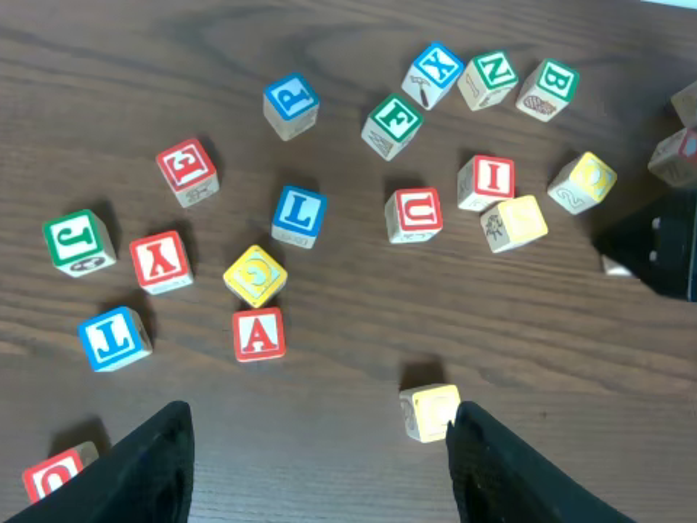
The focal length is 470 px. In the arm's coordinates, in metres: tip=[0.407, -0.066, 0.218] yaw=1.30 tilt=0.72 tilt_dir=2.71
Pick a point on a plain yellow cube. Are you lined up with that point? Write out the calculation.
Plain yellow cube: at (433, 413)
Going straight down, the gripper lands at: (268, 398)
Offset right in the image ≈ 0.101 m
Offset up in the image ≈ -0.007 m
Image right, in the arm's axes = (cos(yaw), sin(yaw)) = (cos(1.30), sin(1.30)) = (0.267, 0.964)
Image up, in the arm's axes = (-sin(yaw), cos(yaw)) = (-0.964, 0.267)
Move = offset right × image right + offset up × image up = 0.101 × (0.267, 0.964) + (-0.007) × (-0.964, 0.267) = (0.034, 0.095) m
Target = tip + move = (0.407, -0.066) + (0.034, 0.095) = (0.441, 0.029) m
Length of the move = √(0.034² + 0.095²) = 0.101 m
Lined up (within 0.02 m)? 0.101 ≥ 0.02, so no
